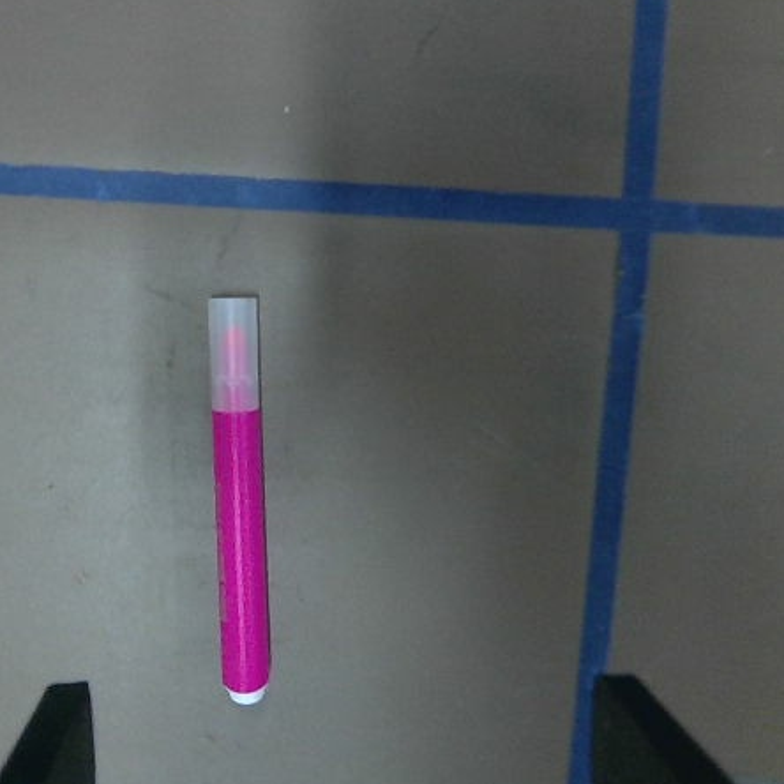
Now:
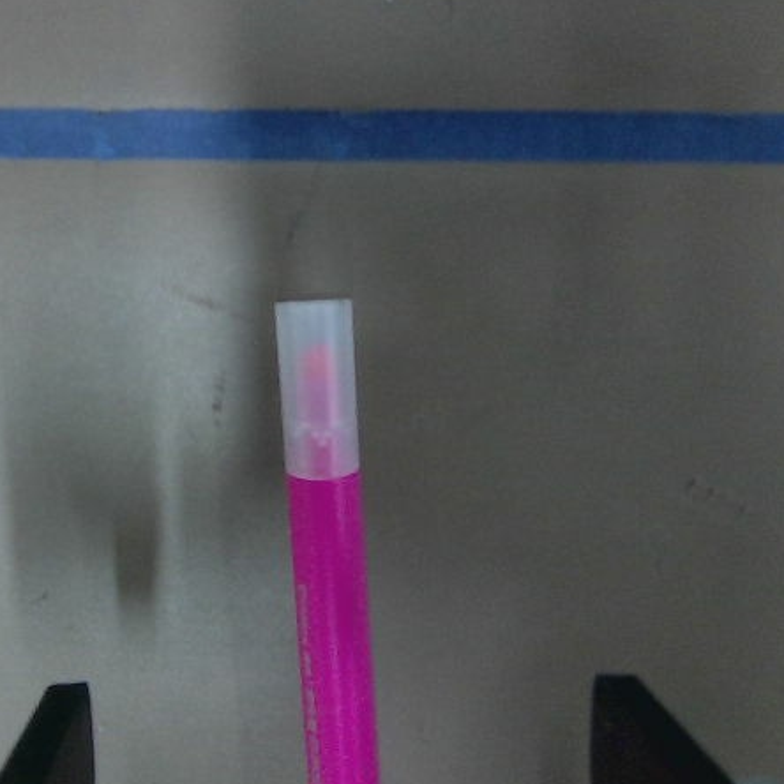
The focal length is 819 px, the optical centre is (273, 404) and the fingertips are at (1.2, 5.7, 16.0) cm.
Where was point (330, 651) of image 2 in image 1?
[234, 517]
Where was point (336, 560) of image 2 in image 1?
[241, 465]
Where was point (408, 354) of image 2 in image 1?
[291, 335]
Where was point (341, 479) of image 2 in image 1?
[245, 413]
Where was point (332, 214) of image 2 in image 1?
[248, 242]
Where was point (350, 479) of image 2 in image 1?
[252, 414]
